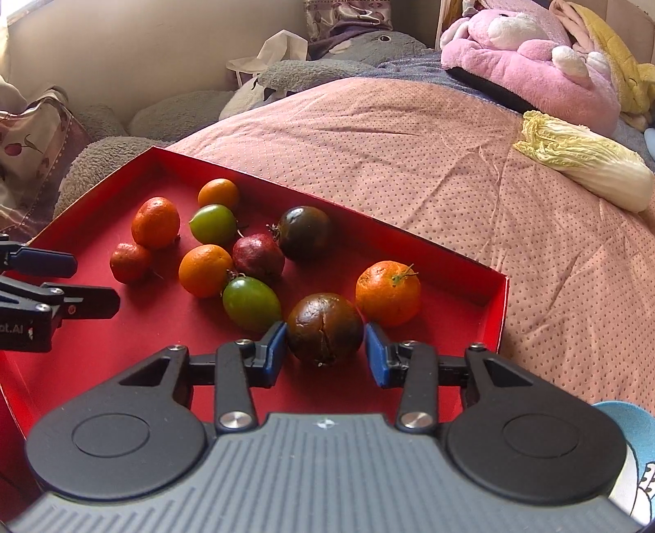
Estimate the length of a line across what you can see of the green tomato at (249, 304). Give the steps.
Physical span ≈ 2.9 cm
Edge pixels: (230, 319), (271, 289)
Apparent span = √((271 − 230)² + (319 − 289)²) = 51 px
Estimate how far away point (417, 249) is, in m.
0.188
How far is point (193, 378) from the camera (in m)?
0.086
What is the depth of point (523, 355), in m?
0.158
